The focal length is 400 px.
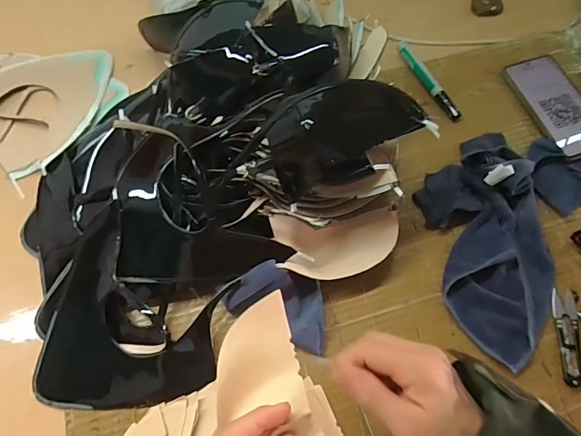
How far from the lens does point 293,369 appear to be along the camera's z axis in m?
0.308

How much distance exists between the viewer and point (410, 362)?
27.6 centimetres

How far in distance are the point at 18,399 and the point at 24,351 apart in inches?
2.00

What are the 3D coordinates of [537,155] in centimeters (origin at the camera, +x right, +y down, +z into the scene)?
(31.5, -7.9, 49.7)

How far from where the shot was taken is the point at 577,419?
0.395 meters

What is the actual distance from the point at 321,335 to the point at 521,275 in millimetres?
238

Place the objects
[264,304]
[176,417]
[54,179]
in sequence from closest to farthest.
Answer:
[264,304] → [176,417] → [54,179]

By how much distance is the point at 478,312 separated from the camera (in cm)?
43.0

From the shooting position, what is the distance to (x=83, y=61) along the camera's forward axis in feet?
1.920

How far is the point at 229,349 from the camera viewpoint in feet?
1.010

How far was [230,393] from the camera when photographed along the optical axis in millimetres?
297

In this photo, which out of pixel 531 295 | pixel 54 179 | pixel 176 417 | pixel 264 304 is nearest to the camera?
pixel 264 304

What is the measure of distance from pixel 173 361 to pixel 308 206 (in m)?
0.227

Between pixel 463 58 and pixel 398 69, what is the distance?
3.80 inches

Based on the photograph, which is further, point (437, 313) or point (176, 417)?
point (437, 313)

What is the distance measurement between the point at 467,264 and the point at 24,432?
0.519 meters

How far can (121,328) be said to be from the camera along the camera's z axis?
1.436 feet

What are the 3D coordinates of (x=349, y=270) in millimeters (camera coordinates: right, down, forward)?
(65, 57, 432)

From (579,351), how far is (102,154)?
0.572m

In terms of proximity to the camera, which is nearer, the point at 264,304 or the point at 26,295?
the point at 264,304

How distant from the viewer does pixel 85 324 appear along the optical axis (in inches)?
16.79

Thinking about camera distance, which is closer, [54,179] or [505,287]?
[505,287]

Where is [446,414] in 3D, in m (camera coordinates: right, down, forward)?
(0.104, 0.130, 0.261)
